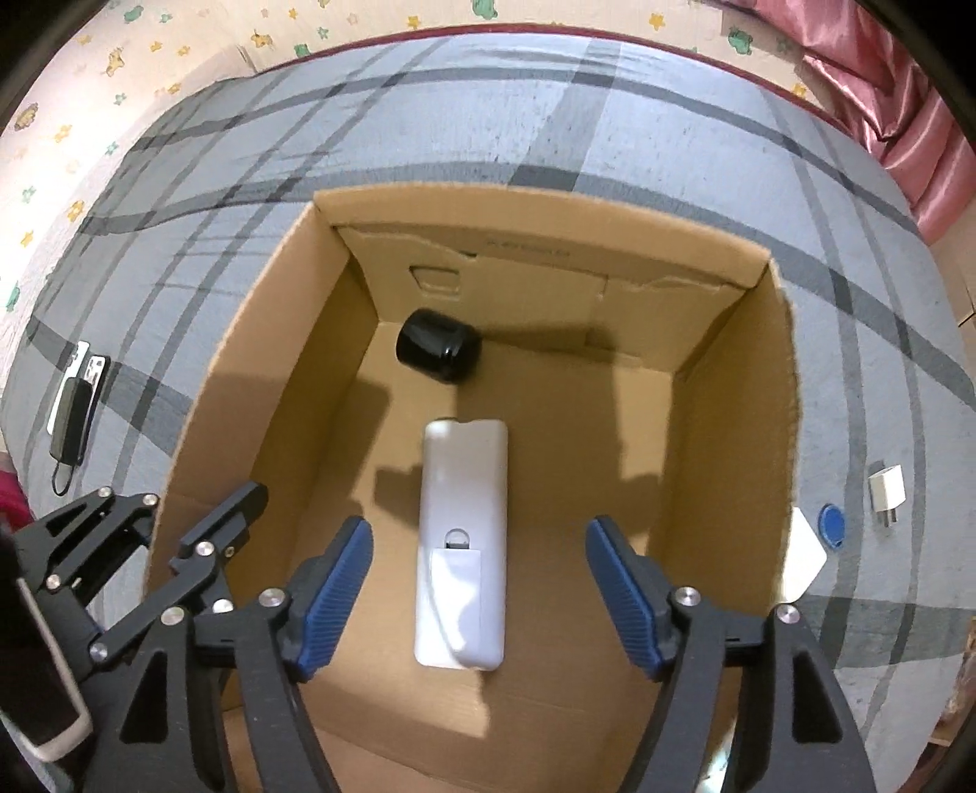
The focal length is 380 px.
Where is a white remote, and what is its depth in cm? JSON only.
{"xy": [464, 537], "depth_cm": 18.1}
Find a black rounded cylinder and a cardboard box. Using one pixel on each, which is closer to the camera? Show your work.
Black rounded cylinder: at (438, 354), depth ≈ 20.2 cm
Cardboard box: at (726, 427), depth ≈ 14.0 cm
Compare the depths: 14.0 < 20.2
Closer: cardboard box
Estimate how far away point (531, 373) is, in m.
0.225
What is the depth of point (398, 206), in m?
0.148
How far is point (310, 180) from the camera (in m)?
0.336
